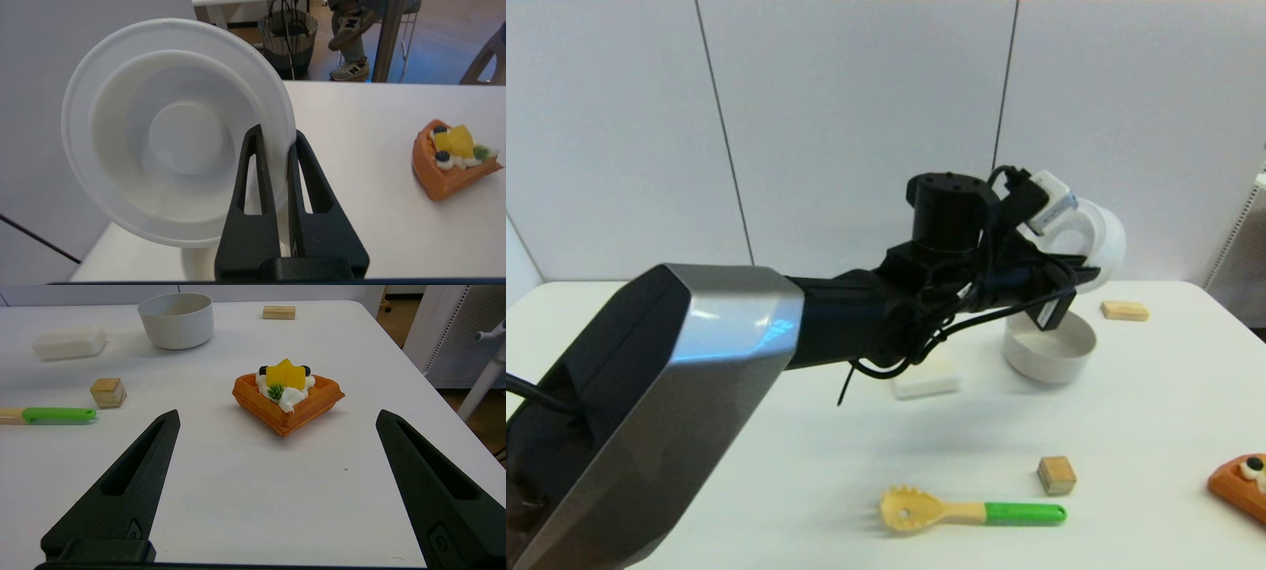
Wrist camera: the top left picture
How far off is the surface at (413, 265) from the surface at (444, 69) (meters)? 1.644 meters
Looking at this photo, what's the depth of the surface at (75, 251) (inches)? 11.7 inches
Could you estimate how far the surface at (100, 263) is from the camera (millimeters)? 299 millimeters
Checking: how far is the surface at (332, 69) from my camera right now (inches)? 61.0 inches
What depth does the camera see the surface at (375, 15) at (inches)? 46.5 inches
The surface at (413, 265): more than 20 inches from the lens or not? nope
